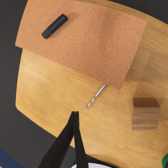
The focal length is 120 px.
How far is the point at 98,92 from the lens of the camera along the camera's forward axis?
25.2 cm

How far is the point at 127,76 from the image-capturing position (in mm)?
228

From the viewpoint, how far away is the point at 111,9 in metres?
0.15

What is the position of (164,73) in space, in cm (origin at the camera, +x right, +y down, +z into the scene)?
(16.0, -2.2, 19.9)

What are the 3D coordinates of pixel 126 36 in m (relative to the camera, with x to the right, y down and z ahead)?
(0.059, -0.066, 0.149)

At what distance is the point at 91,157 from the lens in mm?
313

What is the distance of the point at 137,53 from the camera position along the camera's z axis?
0.691 feet

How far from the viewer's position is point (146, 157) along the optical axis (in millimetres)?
251

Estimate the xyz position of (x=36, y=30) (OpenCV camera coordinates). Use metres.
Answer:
(-0.092, -0.101, 0.198)

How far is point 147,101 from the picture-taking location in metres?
0.20

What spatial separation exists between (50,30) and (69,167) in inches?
17.44

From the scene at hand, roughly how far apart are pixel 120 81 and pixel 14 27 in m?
0.36

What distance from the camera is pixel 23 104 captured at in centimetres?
35.7

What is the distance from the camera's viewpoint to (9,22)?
31.0cm
